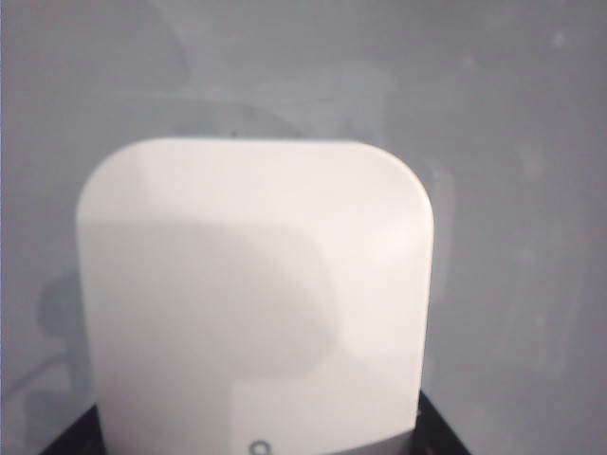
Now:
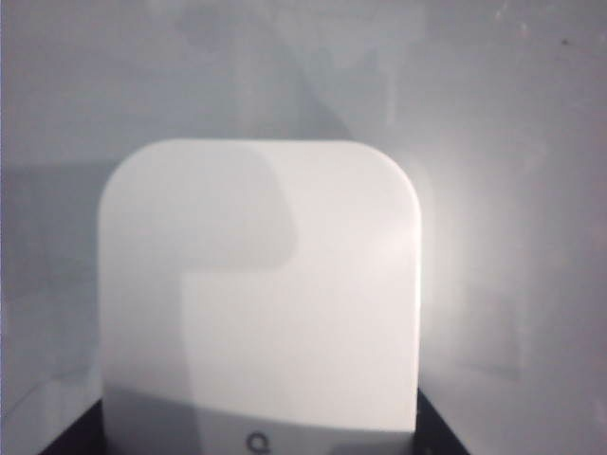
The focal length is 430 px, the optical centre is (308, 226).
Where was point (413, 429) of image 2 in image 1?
moved
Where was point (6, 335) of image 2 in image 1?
out of view
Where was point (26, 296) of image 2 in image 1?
out of view
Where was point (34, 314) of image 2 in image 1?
out of view
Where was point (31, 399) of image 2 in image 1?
out of view
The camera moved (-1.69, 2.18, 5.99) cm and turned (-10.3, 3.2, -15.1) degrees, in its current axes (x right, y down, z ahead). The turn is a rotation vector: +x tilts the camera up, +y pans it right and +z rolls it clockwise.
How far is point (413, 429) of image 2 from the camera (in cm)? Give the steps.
Match in image 1: it moved, so can't triangulate
Depth by eye ≈ 8.1 cm
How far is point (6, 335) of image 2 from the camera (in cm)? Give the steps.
Match in image 1: out of view, so can't triangulate
Depth by eye ≈ 17.0 cm
